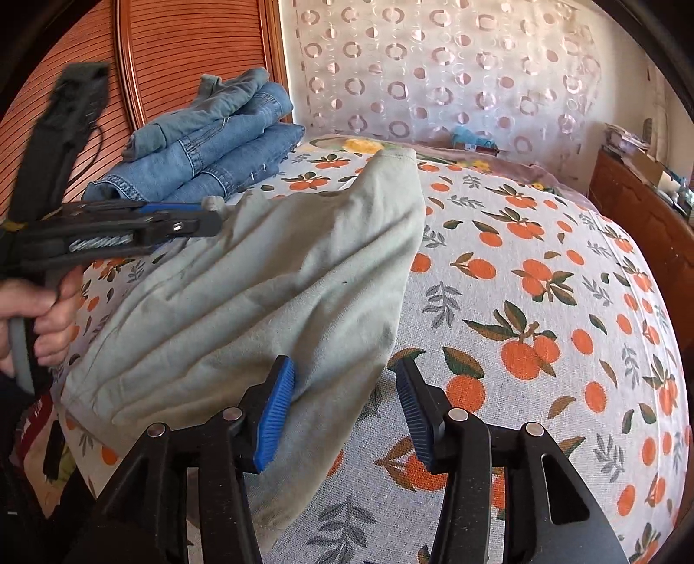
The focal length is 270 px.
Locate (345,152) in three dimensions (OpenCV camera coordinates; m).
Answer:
(0.002, -0.211, 0.362)

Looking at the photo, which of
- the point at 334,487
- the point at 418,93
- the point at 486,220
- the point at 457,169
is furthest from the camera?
the point at 418,93

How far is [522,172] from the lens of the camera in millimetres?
931

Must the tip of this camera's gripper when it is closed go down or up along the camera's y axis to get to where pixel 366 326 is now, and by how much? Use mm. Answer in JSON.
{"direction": "up", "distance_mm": 21}

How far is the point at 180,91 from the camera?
1.872 feet

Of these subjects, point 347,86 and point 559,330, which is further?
point 347,86

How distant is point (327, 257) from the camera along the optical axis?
0.160 metres

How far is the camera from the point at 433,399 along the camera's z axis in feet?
0.283

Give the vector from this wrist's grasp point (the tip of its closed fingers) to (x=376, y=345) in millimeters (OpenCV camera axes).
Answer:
(15, -12, 4)

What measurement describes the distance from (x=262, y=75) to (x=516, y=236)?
0.349 m

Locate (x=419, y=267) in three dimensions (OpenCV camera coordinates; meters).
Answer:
(0.052, -0.020, 0.185)

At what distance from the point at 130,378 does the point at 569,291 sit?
1.020 feet

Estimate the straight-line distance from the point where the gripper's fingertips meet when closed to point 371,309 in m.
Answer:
0.035

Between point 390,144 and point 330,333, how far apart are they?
1268mm

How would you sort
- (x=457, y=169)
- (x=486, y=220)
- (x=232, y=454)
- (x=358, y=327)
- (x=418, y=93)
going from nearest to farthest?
(x=232, y=454)
(x=358, y=327)
(x=486, y=220)
(x=457, y=169)
(x=418, y=93)

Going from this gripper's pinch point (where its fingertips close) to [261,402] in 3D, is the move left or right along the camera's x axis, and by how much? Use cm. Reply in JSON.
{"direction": "left", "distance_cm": 3.0}

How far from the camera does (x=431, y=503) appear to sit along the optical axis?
86 mm

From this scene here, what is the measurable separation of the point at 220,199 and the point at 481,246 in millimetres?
237

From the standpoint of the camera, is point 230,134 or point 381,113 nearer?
point 230,134

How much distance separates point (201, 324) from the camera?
0.144 meters

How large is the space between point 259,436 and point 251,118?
322 millimetres

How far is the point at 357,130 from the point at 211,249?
2055 mm

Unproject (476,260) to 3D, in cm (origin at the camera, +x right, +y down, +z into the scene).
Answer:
(10.0, -2.6, 18.6)

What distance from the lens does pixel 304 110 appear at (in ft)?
5.985

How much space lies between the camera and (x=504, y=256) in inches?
7.40

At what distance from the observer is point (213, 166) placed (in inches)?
10.10
